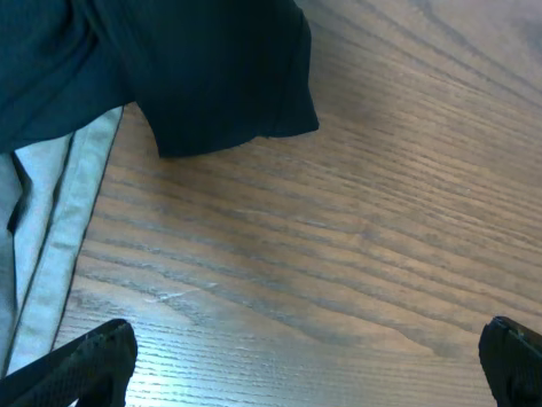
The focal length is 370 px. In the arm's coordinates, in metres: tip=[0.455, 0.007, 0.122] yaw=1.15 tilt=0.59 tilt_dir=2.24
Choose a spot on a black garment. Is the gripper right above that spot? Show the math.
Black garment: pixel (48, 61)
Spot straight below the gripper: (243, 277)
Offset right in the picture: about -0.094 m
Offset up in the picture: about 0.102 m
Picture right, in the arm's axes = (cos(yaw), sin(yaw)) = (cos(1.15), sin(1.15)) = (0.408, 0.913)
Picture up, in the arm's axes = (-sin(yaw), cos(yaw)) = (-0.913, 0.408)
Move = offset right * picture right + offset up * picture up = -0.094 * (0.408, 0.913) + 0.102 * (-0.913, 0.408) = (-0.131, -0.044) m
Target = tip + move = (0.455, 0.007) + (-0.131, -0.044) = (0.324, -0.037) m
Distance to move = sqrt((-0.131)^2 + (-0.044)^2) = 0.138 m
Lined up (within 0.02 m)? 0.138 >= 0.02, so no
